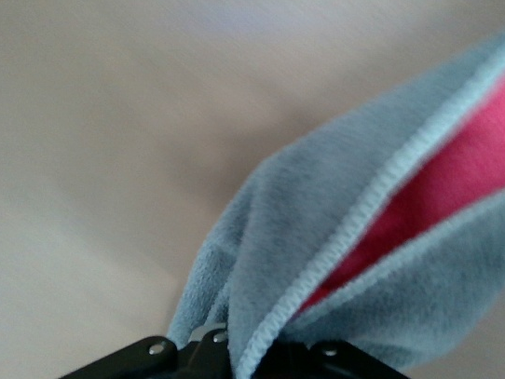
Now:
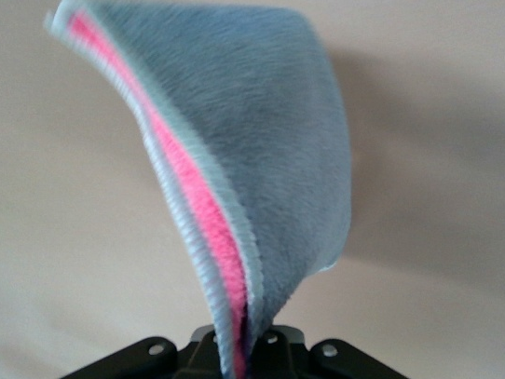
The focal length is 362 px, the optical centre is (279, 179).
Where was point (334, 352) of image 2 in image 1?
on the gripper
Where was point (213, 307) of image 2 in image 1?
moved
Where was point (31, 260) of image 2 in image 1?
out of view
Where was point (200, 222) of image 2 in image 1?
moved
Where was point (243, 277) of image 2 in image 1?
moved
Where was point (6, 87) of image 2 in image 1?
out of view
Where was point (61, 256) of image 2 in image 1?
out of view
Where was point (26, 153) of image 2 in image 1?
out of view
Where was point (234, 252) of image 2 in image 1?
moved
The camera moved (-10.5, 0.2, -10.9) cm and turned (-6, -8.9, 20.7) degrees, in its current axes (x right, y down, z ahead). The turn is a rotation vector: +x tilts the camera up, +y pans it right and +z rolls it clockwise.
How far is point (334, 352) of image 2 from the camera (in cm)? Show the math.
Same point in image 1: it moves with the camera, so can't triangulate
Estimated depth ≈ 10.7 cm
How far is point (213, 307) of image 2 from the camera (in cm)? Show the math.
Same point in image 1: it moved, so can't triangulate
Estimated depth ≈ 11.8 cm
